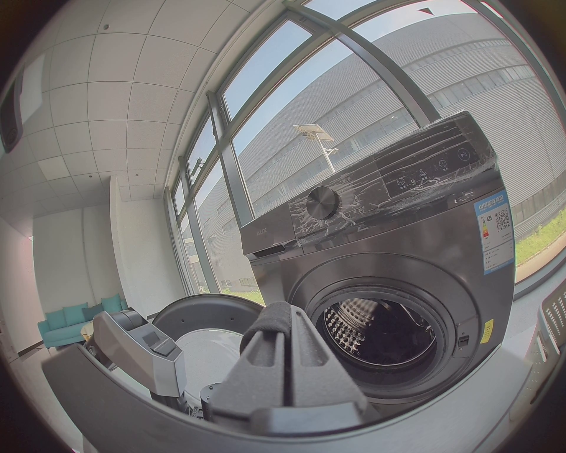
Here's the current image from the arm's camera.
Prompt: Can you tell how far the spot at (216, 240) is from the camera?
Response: Estimated at 6.6 feet.

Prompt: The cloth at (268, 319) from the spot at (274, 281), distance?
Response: It comes to 1.1 feet.

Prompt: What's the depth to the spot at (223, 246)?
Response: 6.3 feet.

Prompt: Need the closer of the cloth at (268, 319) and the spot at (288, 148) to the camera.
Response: It looks like the cloth at (268, 319) is nearer.

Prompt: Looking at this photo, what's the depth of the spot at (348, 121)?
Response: Looks like 2.6 feet.

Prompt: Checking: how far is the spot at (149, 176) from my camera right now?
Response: It's 8.2 feet away.

